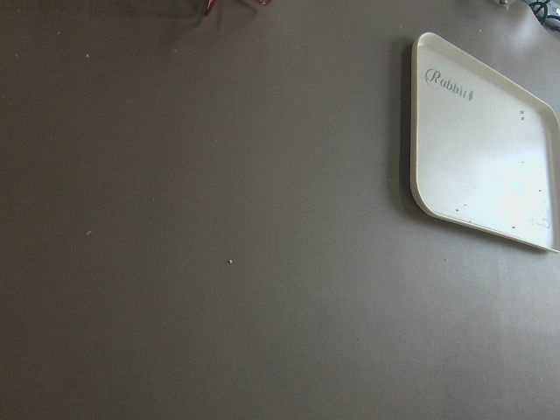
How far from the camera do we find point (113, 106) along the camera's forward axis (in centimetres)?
28.3

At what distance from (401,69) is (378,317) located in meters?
0.270

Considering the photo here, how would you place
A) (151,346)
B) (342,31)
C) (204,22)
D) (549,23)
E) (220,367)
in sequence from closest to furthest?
1. (151,346)
2. (220,367)
3. (204,22)
4. (342,31)
5. (549,23)

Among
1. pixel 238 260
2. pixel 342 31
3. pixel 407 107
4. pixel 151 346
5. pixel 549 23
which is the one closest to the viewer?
pixel 151 346

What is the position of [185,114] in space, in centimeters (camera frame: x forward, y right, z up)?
(31.0, -7.2, 7.5)

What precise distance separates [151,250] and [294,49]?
0.226 metres

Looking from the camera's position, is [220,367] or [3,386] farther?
[220,367]

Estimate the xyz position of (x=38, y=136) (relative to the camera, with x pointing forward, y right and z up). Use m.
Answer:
(0.256, -0.153, 0.048)

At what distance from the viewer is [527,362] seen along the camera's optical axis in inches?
18.73

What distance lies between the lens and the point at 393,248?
0.397 m

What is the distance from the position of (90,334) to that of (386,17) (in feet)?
1.403

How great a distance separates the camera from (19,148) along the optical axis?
0.250 meters

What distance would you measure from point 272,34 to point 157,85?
0.125 meters

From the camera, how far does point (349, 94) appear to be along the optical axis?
15.87 inches

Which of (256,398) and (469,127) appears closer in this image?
(256,398)

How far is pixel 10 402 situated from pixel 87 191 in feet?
0.421

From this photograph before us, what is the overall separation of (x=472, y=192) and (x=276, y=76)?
0.896 ft

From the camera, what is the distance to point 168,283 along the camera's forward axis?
281 millimetres

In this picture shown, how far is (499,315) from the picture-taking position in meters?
0.465

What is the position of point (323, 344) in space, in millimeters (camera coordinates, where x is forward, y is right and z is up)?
(337, 35, -109)

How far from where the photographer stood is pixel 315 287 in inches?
13.48

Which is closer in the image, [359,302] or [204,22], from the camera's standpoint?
[204,22]

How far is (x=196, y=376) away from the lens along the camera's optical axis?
280 millimetres
